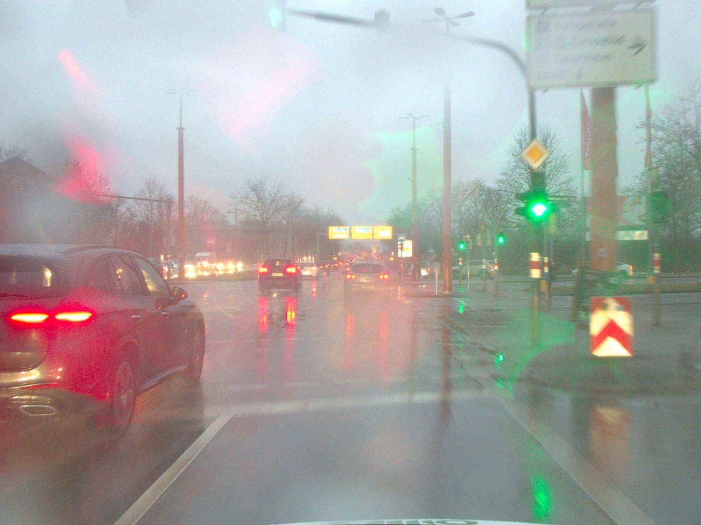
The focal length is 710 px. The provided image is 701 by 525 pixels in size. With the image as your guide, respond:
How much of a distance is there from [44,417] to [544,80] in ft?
29.3

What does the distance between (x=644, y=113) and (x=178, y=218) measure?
37400mm

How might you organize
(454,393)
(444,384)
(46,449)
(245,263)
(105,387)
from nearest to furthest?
1. (46,449)
2. (105,387)
3. (454,393)
4. (444,384)
5. (245,263)

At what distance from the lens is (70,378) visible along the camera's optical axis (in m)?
5.22

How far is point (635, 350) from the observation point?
9189 millimetres

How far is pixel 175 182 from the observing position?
44.9 meters

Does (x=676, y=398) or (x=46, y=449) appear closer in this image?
(x=46, y=449)

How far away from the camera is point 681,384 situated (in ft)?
29.1

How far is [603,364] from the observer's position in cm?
1129

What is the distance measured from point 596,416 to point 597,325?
1141 mm

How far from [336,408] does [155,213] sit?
39.1 meters

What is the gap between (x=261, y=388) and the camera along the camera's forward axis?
8.74 m

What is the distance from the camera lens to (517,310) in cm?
958

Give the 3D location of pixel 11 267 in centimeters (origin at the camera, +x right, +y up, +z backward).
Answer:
(-234, -3, -502)

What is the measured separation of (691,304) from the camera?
9.01 meters

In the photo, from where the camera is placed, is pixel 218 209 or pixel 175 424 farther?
pixel 218 209

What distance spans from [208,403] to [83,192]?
42351 millimetres

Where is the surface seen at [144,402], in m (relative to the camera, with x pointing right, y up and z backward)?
(-2.00, -1.30, -6.99)

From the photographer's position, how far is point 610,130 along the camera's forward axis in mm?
11051

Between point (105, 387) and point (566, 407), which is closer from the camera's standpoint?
point (105, 387)

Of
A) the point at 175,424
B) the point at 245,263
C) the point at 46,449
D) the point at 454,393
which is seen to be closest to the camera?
the point at 46,449

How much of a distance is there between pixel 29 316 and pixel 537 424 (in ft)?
21.9

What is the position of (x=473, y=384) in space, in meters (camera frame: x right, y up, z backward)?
(1.62, -1.53, -9.24)
